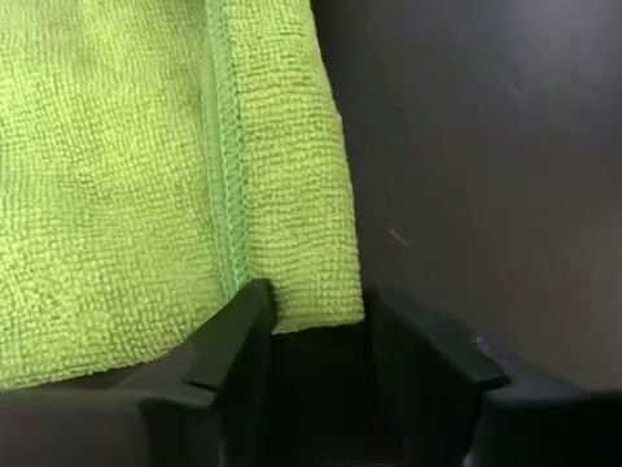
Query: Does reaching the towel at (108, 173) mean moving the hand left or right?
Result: Left.
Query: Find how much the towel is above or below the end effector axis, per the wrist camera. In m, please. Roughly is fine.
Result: Up by 0.03 metres.
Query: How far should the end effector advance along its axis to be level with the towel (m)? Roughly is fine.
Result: 0.02 metres.
